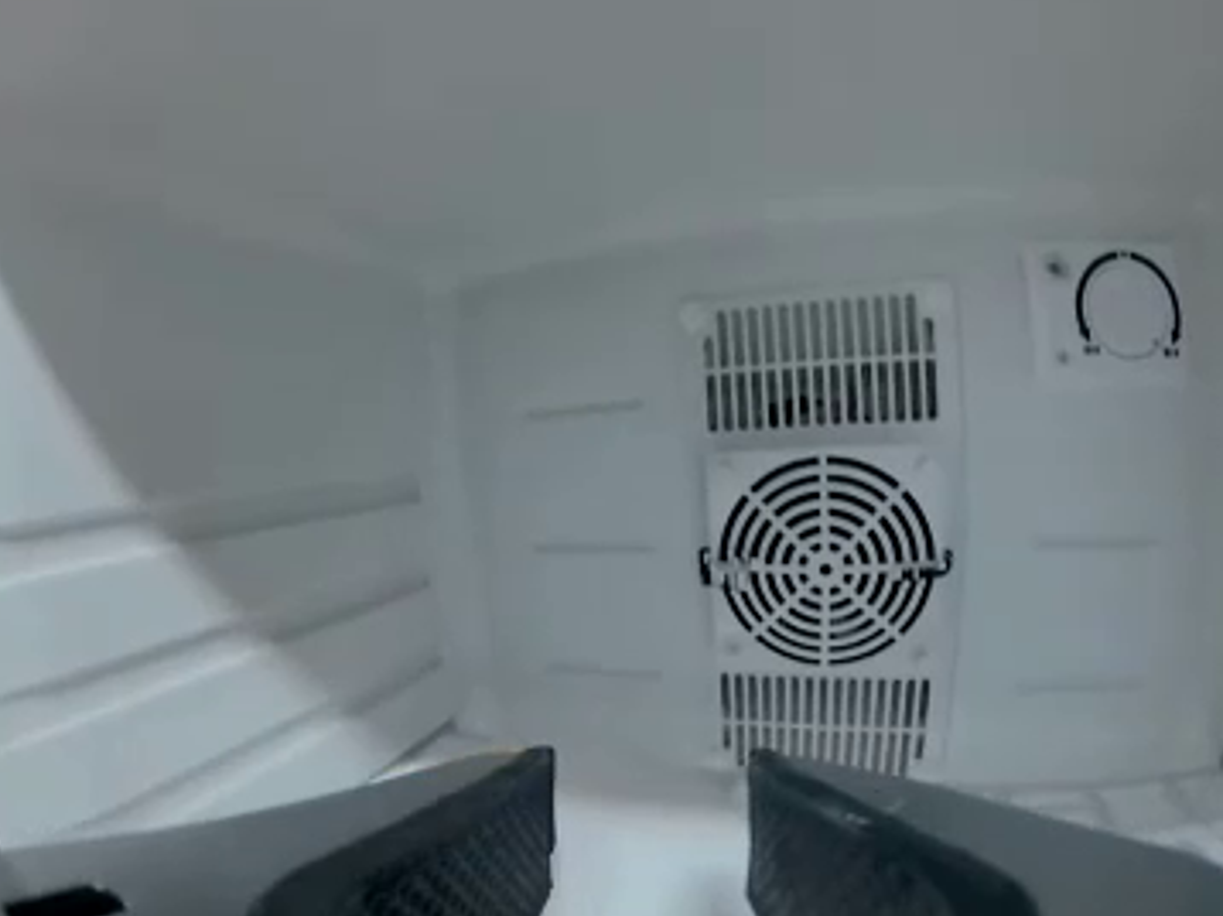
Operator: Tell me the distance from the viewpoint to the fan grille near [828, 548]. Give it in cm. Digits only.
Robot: 18.4
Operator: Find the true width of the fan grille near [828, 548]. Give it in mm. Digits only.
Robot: 80
